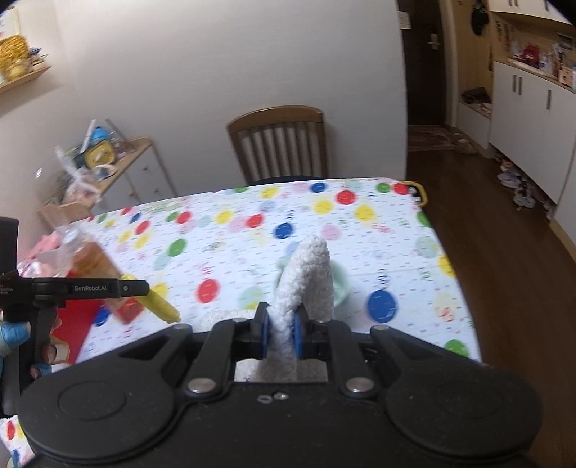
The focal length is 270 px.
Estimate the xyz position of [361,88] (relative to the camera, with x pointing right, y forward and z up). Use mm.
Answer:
(353, 1019, 709)

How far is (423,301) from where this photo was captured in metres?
0.337

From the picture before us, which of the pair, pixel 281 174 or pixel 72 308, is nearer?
pixel 72 308

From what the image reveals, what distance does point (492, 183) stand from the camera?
1624 mm

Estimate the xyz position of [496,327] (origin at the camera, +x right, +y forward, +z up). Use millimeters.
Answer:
(992, 907, -379)

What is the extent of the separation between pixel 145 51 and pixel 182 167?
26.36 inches

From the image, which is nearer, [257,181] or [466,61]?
[257,181]

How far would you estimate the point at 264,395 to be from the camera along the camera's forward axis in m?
0.055

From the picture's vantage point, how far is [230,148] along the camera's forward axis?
1.261 m

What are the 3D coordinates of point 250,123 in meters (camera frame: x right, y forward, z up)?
(-0.147, 1.131, 0.560)

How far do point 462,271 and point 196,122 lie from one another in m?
1.547

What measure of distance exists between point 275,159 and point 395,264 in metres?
1.015

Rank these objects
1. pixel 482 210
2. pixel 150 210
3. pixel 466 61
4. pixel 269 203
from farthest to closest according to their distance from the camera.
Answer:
1. pixel 466 61
2. pixel 482 210
3. pixel 150 210
4. pixel 269 203

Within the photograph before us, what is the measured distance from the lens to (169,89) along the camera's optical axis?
1036mm

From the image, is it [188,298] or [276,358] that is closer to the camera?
[276,358]

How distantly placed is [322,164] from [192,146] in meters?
0.655

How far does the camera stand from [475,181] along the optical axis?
1685 millimetres

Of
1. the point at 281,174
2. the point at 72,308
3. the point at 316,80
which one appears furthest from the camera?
the point at 281,174

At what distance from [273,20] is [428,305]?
3.819ft

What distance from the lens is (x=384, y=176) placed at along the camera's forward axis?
4.341 ft

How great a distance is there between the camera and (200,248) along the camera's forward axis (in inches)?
20.33

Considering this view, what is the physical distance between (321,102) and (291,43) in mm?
310

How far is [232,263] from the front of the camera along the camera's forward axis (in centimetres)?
46.8
